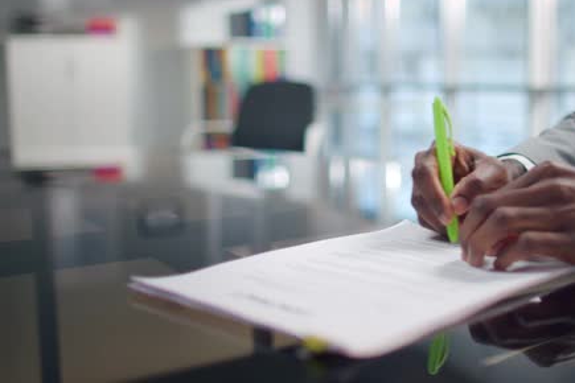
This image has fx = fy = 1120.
The white paper document is how far from the camera? Answer: Maybe 84.4 cm.
What is the length of the pen clip at its widest or tallest, whichever is longer? Answer: around 4.8 cm
what length is the green pen Answer: Estimated 13.2 cm.
What is the direct line distance between the pen clip at (448,131) and the green pen at (444,157)? Answer: Around 5.6 cm.
